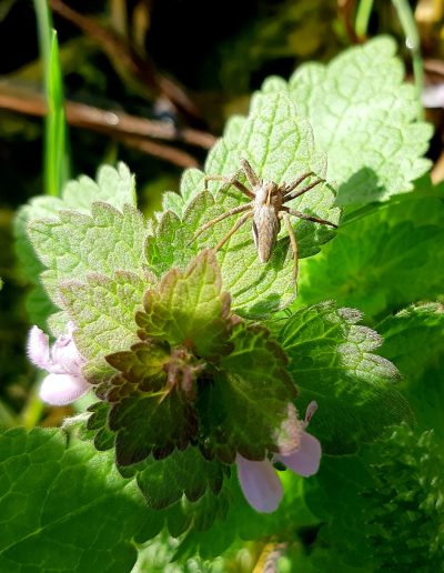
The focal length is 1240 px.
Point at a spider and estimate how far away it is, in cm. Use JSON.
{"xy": [265, 210], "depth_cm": 19.7}
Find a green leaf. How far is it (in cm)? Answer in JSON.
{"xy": [240, 254], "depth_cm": 20.2}
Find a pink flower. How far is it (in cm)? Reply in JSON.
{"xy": [266, 475], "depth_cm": 18.6}
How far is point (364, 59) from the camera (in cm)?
26.0
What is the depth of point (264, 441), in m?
0.18
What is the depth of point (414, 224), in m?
0.25
